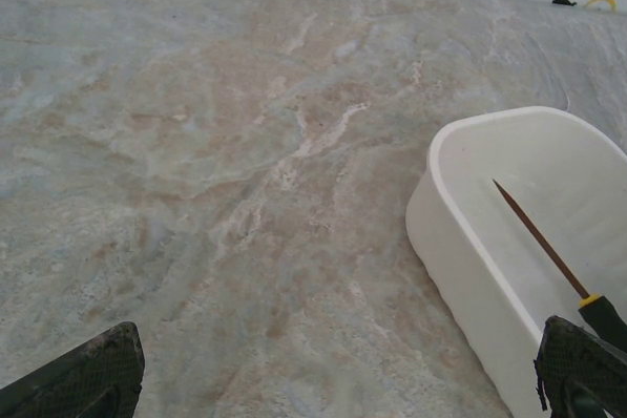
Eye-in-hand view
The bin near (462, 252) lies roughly 0.13 m from the fingertips.
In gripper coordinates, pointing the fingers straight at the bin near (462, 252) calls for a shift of 0.06 m to the right and 0.05 m down.
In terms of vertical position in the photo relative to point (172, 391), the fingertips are further up.
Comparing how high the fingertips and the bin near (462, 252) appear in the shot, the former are lower.
